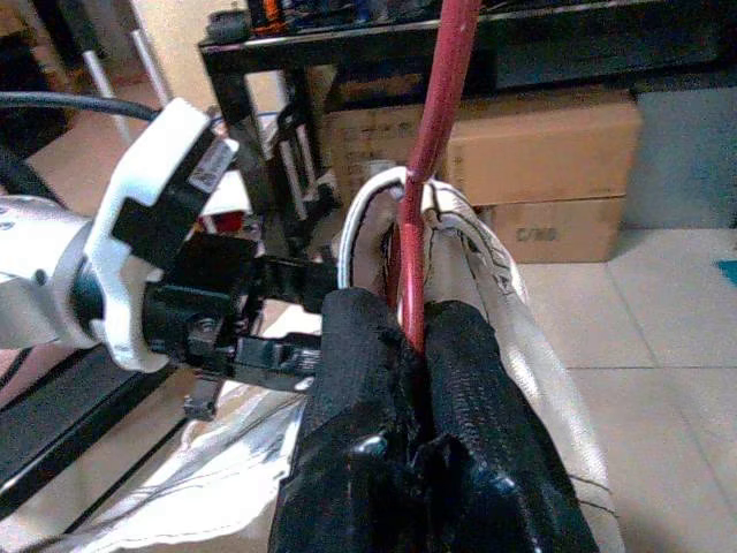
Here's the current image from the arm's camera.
Is the surface at x=141, y=387 further away from the camera than the surface at x=299, y=195?
Nope
Tell me the distance from the viewpoint to the surface at x=529, y=203. Measure in mm.
1122 mm
what is distance of the surface at x=213, y=296 to the camera
Measure in mm.
184 mm
From the camera, how far is the surface at x=127, y=287, in mm?
174 mm
The surface at x=529, y=203 is how far from the surface at x=213, y=296, in mm?
1057 mm
Depth to the surface at x=66, y=295, please. Measure in mm.
191 mm
distance camera the surface at x=468, y=327
Measure in mm.
80 mm
